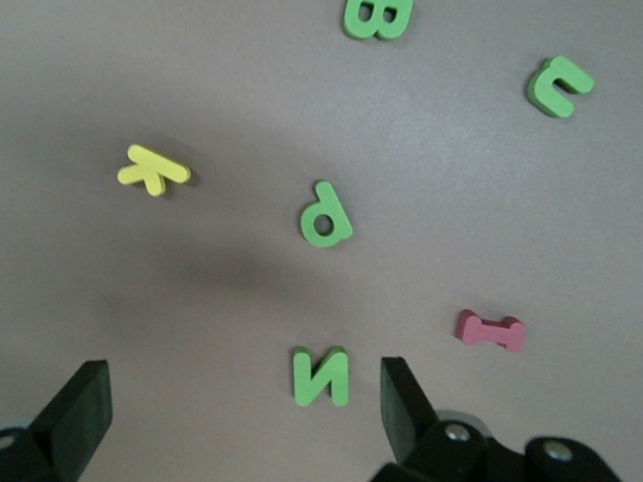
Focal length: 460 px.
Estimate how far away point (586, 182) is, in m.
0.232
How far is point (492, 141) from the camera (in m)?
0.232
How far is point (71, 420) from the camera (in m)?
0.122
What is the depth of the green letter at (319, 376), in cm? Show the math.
Physical size: about 2.9 cm
Edge pixels: (293, 376), (348, 376)
Size in pixels = 348 - 293 = 55 px
Distance = focal length * physical size / size in pixels = 460 * 2.9 / 55 = 24.3 cm
